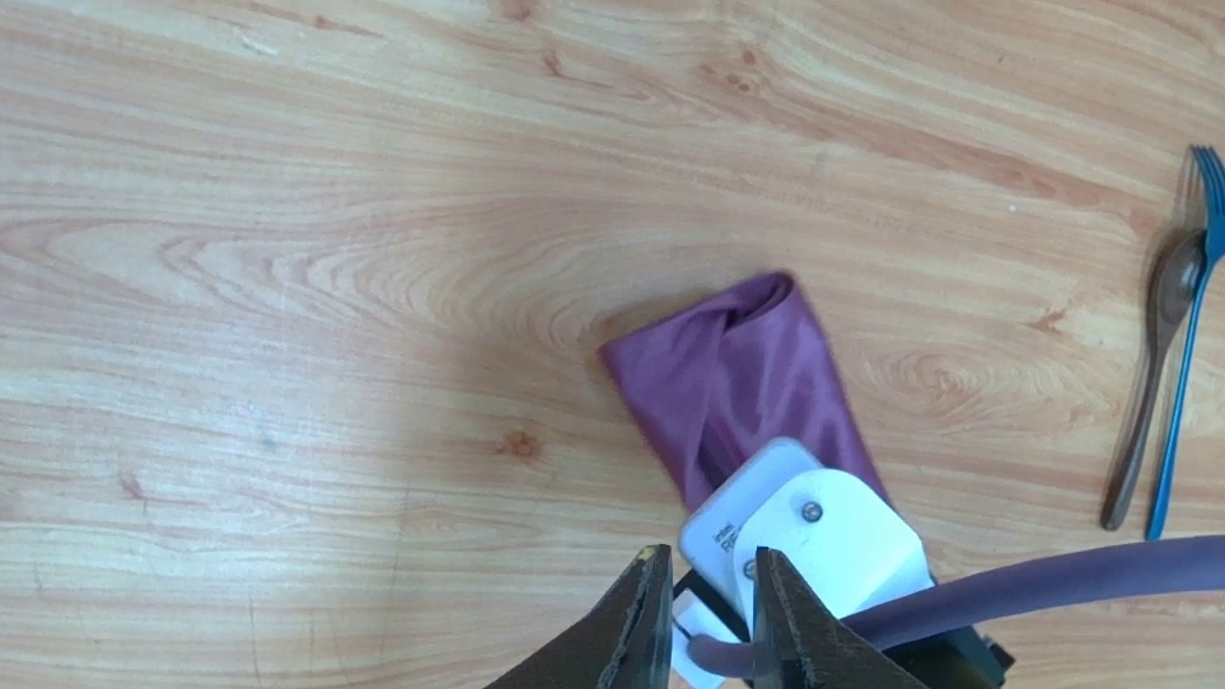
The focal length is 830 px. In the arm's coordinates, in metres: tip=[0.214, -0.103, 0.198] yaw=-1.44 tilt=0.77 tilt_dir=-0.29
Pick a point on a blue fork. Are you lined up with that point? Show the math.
Blue fork: at (1218, 184)
Where the gripper would land if lowered straight down: (533, 423)
Gap right in the picture ≈ 0.344 m
Gap up in the picture ≈ 0.111 m
Picture right, in the arm's axes = (cos(yaw), sin(yaw)) = (cos(-1.44), sin(-1.44)) = (0.130, -0.991)
Picture up, in the arm's axes = (-sin(yaw), cos(yaw)) = (0.991, 0.130)
Move = gap right × picture right + gap up × picture up = 0.344 × (0.130, -0.991) + 0.111 × (0.991, 0.130) = (0.155, -0.326) m
New position = tip + move = (0.214, -0.103) + (0.155, -0.326) = (0.369, -0.429) m
Length of the move = √(0.155² + (-0.326)²) = 0.361 m
Lined up (within 0.02 m)? 0.361 ≥ 0.02, so no
